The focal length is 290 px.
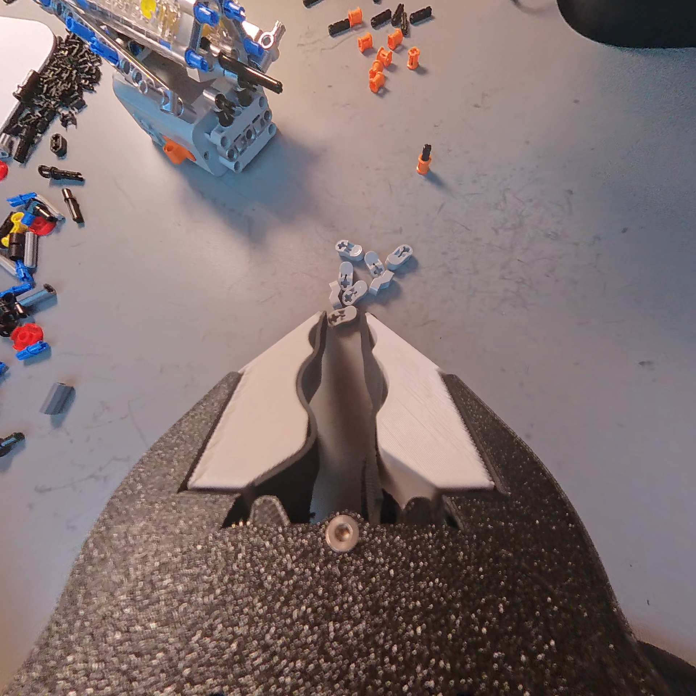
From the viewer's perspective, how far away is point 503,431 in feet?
0.25

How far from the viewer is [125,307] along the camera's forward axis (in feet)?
0.55

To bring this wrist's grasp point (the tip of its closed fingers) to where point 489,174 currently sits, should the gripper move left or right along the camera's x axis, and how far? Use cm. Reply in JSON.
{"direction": "right", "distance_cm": 8.3}

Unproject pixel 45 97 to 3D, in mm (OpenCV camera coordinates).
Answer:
(-213, -177, 206)

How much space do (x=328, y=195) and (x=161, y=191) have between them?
107 millimetres

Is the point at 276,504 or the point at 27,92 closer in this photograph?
the point at 276,504

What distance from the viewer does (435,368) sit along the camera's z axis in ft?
0.33

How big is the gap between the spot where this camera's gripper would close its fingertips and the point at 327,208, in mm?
72

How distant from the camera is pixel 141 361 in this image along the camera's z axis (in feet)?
0.52

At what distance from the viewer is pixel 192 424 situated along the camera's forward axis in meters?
0.08

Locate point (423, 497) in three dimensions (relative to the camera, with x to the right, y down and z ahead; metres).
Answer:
(0.016, 0.031, 0.061)

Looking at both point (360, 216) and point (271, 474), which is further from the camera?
point (360, 216)

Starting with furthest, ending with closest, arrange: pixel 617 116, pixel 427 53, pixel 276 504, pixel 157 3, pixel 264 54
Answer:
pixel 427 53, pixel 617 116, pixel 264 54, pixel 157 3, pixel 276 504

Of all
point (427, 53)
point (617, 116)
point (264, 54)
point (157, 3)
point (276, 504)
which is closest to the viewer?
point (276, 504)

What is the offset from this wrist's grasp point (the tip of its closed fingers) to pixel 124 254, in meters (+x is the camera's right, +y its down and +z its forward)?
(-0.134, -0.042, 0.022)

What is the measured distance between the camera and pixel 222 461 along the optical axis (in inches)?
2.69

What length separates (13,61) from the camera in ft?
0.70

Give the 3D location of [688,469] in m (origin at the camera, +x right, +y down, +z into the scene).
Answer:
(0.150, 0.054, 0.129)

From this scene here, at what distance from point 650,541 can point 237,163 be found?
0.28 meters

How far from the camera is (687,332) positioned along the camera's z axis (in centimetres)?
14.2

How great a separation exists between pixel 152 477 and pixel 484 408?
0.09 m

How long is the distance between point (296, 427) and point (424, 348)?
0.09 meters

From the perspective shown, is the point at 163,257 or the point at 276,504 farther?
the point at 163,257

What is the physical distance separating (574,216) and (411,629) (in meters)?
0.20

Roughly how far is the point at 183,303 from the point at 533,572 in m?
0.18

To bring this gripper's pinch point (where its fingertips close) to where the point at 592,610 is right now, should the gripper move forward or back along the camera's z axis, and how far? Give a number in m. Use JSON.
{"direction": "back", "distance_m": 0.106}

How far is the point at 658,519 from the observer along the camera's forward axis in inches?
4.94
